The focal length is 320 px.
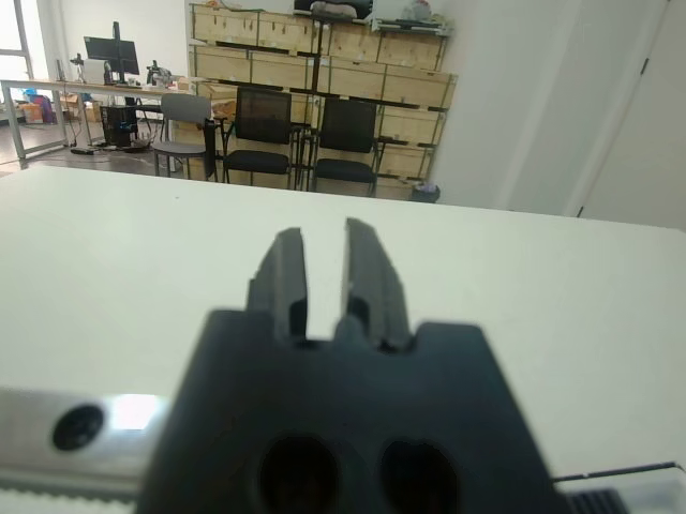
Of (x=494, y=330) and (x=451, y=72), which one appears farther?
(x=451, y=72)

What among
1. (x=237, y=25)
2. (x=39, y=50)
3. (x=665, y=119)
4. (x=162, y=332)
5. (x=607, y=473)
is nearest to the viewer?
(x=607, y=473)

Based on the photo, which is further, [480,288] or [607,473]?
[480,288]

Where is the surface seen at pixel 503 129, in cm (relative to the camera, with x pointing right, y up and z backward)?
(139.7, 101.3, -246.3)

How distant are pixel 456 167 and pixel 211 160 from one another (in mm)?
1953

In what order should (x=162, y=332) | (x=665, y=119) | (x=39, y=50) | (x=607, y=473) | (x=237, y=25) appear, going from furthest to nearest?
(x=39, y=50) → (x=237, y=25) → (x=665, y=119) → (x=162, y=332) → (x=607, y=473)

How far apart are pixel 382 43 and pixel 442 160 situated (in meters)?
1.048

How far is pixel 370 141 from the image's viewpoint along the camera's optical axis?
2.407 meters

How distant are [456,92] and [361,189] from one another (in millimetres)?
1055

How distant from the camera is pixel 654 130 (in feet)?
6.188

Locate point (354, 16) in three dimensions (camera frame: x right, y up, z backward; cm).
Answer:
(23.0, 185.9, -241.5)

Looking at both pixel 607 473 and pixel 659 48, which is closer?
pixel 607 473

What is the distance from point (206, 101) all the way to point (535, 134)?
2.397m

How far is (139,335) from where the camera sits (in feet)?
0.808

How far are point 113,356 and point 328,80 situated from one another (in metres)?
2.683

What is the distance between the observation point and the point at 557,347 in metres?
0.289

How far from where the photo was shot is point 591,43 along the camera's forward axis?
209.2 cm

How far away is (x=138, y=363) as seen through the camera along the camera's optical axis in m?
0.223

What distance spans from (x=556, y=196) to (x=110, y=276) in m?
3.030

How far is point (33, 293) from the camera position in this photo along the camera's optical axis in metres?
0.274

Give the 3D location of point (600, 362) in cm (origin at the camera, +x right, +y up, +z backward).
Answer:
(24.6, -9.3, -27.7)

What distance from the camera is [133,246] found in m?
0.363

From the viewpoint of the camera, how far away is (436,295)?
1.129 feet
